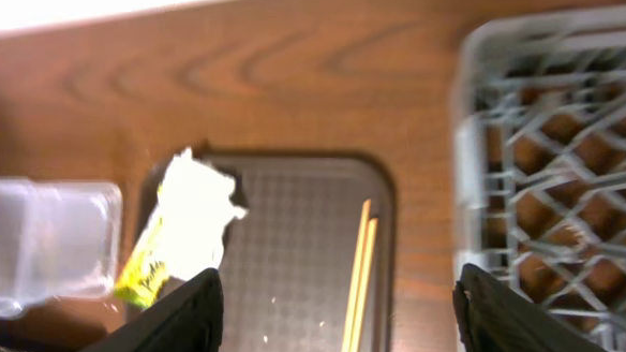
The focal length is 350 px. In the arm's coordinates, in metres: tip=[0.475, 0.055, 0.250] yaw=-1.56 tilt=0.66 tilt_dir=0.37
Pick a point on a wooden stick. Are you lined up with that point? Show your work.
Wooden stick: pixel (366, 204)
Going straight down, the gripper lands at: (403, 250)
Gap right in the picture ~ -0.037 m
Gap up in the picture ~ 0.045 m
Picture right, in the arm's axes = (cos(yaw), sin(yaw)) = (cos(-1.56), sin(-1.56)) = (0.011, -1.000)
Picture up, in the arm's axes = (-sin(yaw), cos(yaw)) = (1.000, 0.011)
Move = gap right * picture right + gap up * picture up = -0.037 * (0.011, -1.000) + 0.045 * (1.000, 0.011) = (0.045, 0.037) m
Target = tip + move = (0.475, 0.055) + (0.045, 0.037) = (0.520, 0.092) m
Length of the move = sqrt(0.045**2 + 0.037**2) = 0.058 m
Lined up (within 0.02 m)? 0.058 >= 0.02, so no
